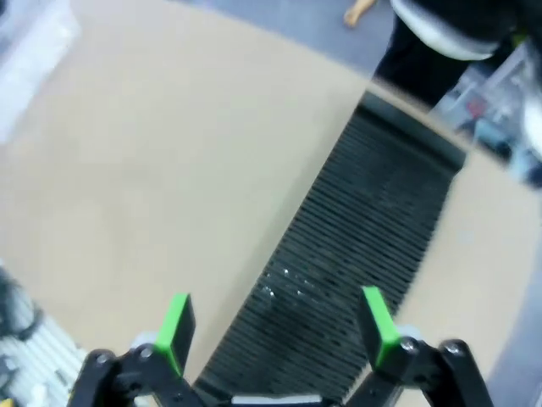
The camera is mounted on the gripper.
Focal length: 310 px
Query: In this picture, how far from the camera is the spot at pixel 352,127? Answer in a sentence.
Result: In this image, the depth of the spot at pixel 352,127 is roughly 40.7cm.
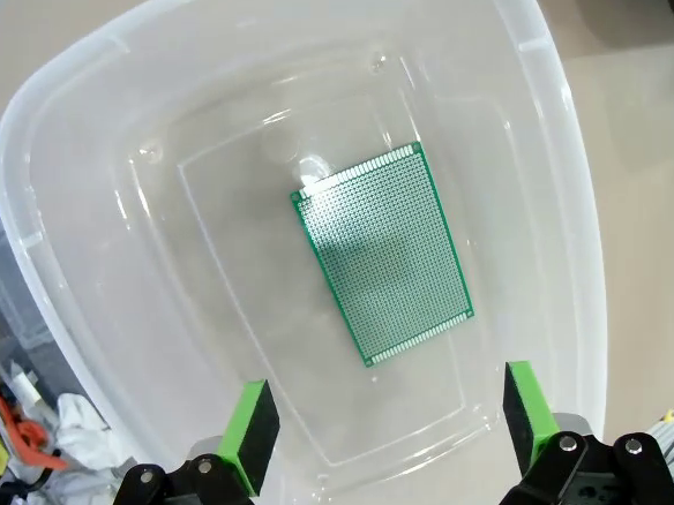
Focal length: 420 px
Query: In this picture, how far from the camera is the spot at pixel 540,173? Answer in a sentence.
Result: In this image, the depth of the spot at pixel 540,173 is roughly 16.2cm.
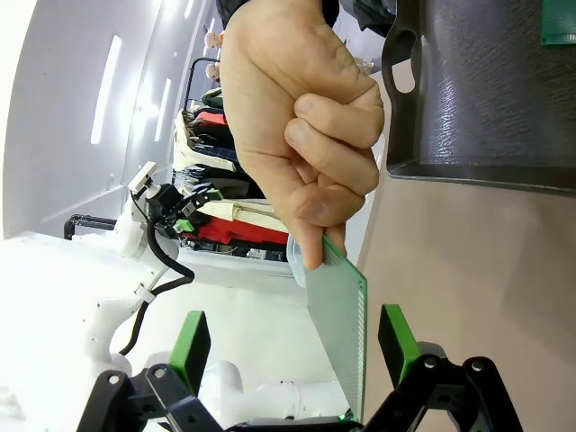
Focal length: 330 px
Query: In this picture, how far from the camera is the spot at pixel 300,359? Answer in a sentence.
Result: In this image, the depth of the spot at pixel 300,359 is roughly 170.8cm.
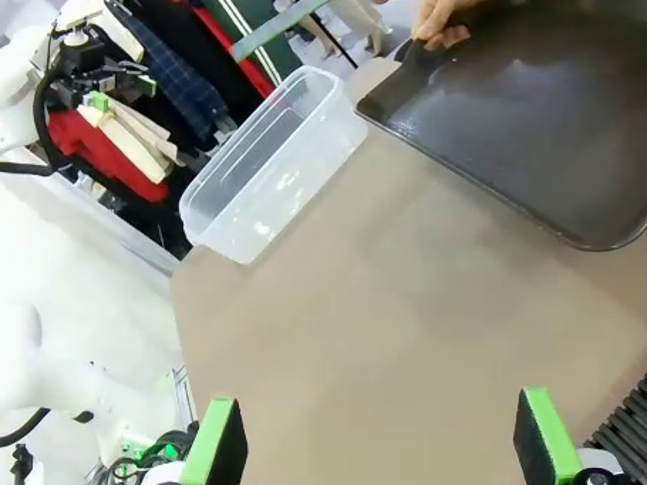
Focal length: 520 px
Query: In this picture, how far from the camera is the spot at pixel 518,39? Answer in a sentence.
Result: In this image, the depth of the spot at pixel 518,39 is roughly 51.2cm.
